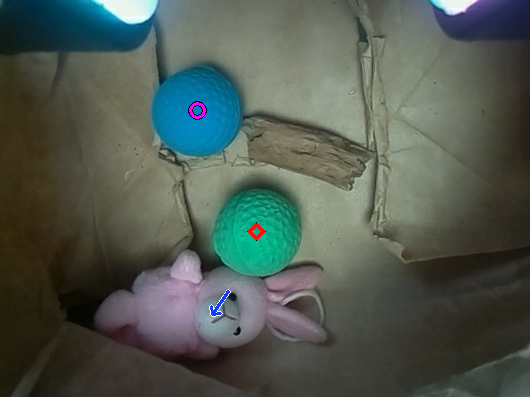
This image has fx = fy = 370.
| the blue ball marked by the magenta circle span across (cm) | 3.9 |
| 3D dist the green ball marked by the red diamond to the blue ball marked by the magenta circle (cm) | 5.7 |
